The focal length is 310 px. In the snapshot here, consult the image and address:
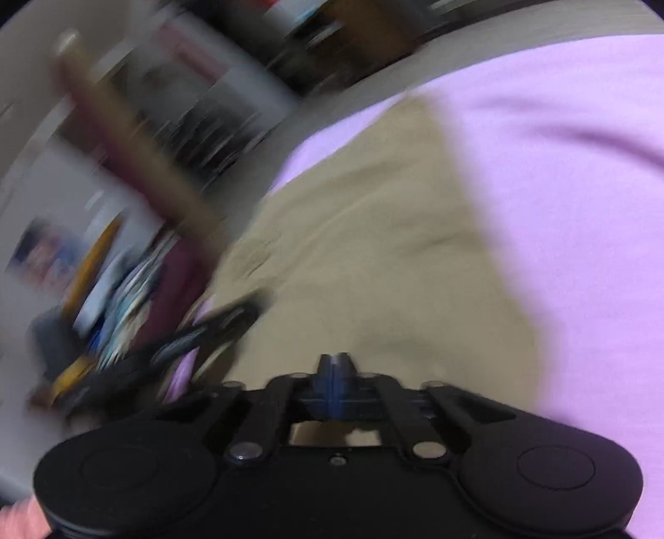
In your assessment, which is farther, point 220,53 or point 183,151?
point 183,151

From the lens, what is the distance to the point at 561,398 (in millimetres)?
75

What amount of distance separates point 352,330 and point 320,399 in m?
0.072

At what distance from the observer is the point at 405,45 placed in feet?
4.960

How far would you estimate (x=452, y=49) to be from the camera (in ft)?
3.972

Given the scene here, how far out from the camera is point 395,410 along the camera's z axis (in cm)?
7.2

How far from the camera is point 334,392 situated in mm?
91

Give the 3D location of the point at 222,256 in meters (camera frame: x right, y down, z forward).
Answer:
(-0.148, -0.019, 0.404)

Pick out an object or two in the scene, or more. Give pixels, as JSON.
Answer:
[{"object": "garment", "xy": [375, 257]}]

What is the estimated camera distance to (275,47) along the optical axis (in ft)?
10.275

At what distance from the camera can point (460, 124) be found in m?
0.193

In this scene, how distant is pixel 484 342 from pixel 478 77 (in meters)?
0.224

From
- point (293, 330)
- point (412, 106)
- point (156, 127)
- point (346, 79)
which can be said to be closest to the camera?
point (293, 330)

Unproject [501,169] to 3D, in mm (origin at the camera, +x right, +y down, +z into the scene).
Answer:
(91, -56, 146)

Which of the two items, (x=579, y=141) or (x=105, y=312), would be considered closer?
(x=579, y=141)

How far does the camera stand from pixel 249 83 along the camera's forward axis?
2.904 metres

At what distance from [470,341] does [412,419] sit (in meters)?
0.056

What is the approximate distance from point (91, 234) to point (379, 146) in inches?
145.07
